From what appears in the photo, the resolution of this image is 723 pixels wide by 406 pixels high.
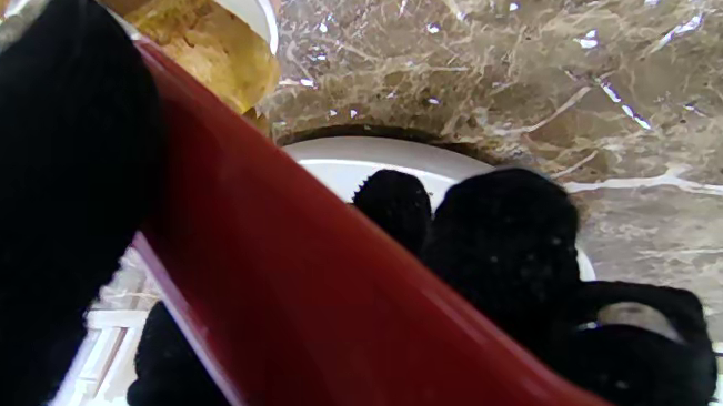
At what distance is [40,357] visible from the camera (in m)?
0.06

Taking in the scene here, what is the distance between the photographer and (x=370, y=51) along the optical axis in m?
0.29

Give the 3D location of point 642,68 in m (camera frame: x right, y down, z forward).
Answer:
(0.113, -0.054, 0.273)

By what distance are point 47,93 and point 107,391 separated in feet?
3.54

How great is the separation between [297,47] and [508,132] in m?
0.12

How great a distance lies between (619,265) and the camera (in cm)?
43.1

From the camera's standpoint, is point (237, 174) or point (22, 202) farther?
point (237, 174)

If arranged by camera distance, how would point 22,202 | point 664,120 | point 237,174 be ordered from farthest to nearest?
point 664,120 → point 237,174 → point 22,202

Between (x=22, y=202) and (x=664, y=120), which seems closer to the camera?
(x=22, y=202)

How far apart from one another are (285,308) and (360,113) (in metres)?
0.27

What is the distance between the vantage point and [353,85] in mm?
320

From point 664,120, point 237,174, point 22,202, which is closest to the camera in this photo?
point 22,202

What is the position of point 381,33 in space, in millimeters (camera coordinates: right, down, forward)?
(7, -75, 282)

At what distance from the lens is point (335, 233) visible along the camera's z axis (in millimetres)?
79

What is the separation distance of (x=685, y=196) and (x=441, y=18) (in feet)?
0.57

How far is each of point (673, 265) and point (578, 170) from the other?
124mm

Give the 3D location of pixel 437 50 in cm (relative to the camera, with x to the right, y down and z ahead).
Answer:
(3.2, -6.7, 28.6)

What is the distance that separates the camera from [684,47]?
10.25 inches

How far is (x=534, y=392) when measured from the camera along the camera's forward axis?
0.218 ft

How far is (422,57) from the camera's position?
290mm

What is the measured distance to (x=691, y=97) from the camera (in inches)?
11.15

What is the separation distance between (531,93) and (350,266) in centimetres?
24.2

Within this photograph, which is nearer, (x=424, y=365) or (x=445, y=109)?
(x=424, y=365)
